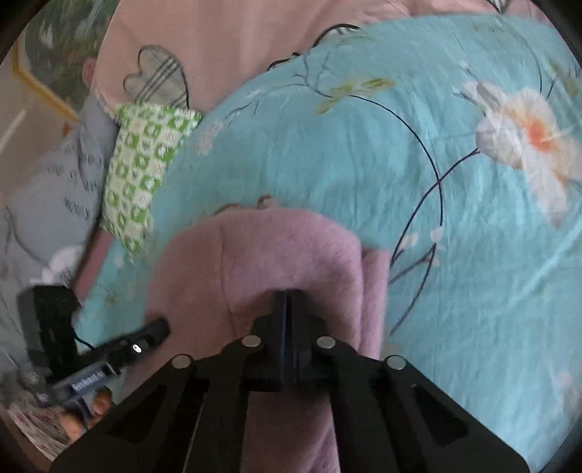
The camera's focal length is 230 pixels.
How far away does pixel [375, 263] sit from the point where this was shot in centimeters?
10.8

Camera-to-green checked pillow near [145, 162] range in centimeters?
38.9

I need to know if pixel [463, 336] is closer than 4.1 centimetres to the camera.
no

Would you say pixel [448, 118] lies more than 20 centimetres from where the camera is?
no

Give the depth of pixel [410, 199] relative to the camera. Give it in centimeters.
11.4

please estimate depth for pixel [470, 185]
Give it in centimeters.
9.4

Camera-to-pixel [317, 284] range in centimeters?
11.3

